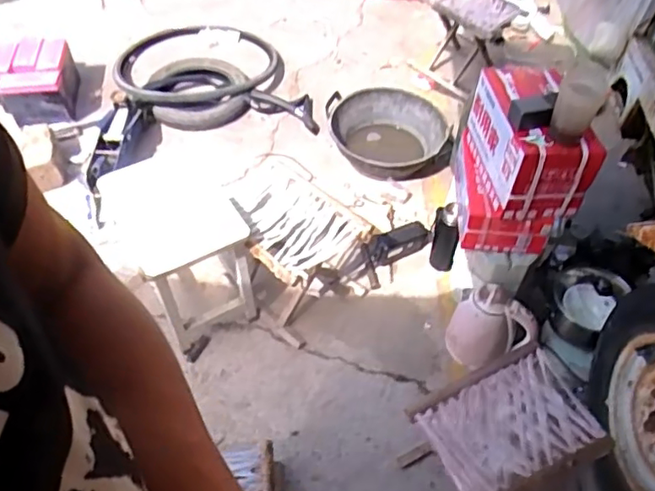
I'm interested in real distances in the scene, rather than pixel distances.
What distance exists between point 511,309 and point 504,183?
290mm

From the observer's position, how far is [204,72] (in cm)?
215.5

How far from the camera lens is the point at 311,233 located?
56.01 inches

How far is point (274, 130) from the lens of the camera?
2020 millimetres

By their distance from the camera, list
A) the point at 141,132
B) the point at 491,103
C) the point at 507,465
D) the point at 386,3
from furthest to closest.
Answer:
1. the point at 386,3
2. the point at 141,132
3. the point at 491,103
4. the point at 507,465

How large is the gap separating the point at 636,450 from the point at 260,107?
1.470 metres

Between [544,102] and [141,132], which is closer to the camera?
[544,102]

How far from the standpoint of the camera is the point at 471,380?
1.187 metres

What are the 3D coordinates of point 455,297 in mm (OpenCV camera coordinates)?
(340, 138, 1604)

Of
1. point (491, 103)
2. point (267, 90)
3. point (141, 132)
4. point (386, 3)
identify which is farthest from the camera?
point (386, 3)

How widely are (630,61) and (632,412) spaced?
2.687 feet

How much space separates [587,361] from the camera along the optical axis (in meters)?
1.435

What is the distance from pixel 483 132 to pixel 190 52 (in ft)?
4.341

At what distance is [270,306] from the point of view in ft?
5.209

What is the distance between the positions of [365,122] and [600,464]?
49.20 inches

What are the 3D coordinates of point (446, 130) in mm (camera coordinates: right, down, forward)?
(372, -358, 1879)

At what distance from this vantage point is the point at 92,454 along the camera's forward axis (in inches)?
8.03

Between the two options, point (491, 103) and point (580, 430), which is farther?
point (491, 103)

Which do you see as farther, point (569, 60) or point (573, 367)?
point (569, 60)

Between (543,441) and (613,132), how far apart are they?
1390 mm

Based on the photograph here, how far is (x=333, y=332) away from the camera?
156.3 centimetres

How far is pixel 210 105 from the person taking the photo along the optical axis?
2.061 m

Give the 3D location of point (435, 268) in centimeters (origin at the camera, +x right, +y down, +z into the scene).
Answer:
(29.9, 6.4, 166.4)
